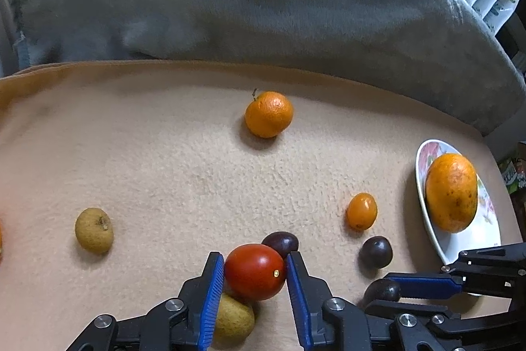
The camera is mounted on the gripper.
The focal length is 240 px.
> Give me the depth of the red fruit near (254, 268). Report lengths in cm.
The depth is 10.8 cm.
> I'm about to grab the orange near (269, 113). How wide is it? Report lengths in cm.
3.4 cm or so.
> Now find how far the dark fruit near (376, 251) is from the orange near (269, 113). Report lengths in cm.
12.4 cm or so.
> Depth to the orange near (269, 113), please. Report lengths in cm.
Close to 16.7 cm.
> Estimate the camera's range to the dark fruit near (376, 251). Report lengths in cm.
The camera is 15.3 cm from the dark fruit near (376, 251).
